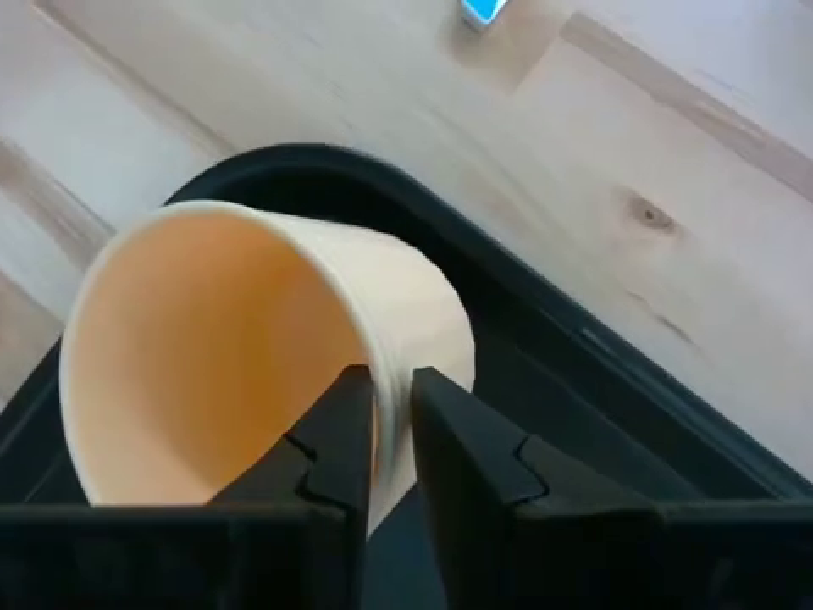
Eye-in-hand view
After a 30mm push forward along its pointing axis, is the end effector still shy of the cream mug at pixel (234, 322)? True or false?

True.

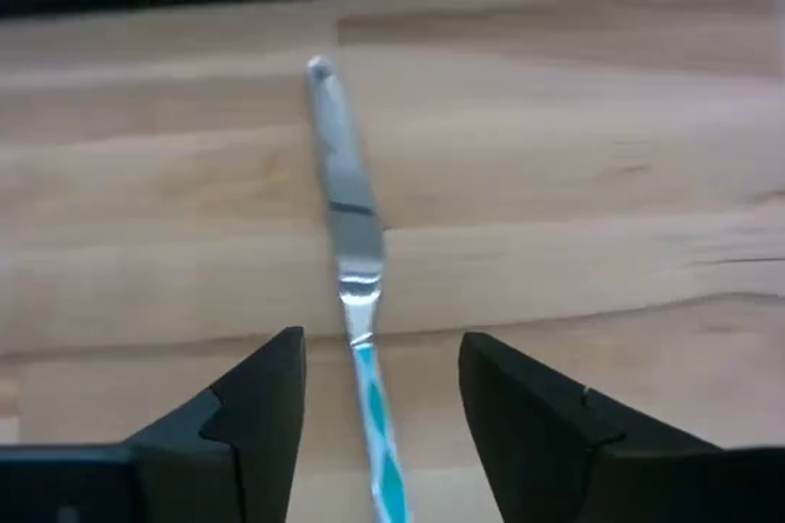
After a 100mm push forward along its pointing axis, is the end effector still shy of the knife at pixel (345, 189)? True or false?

False.

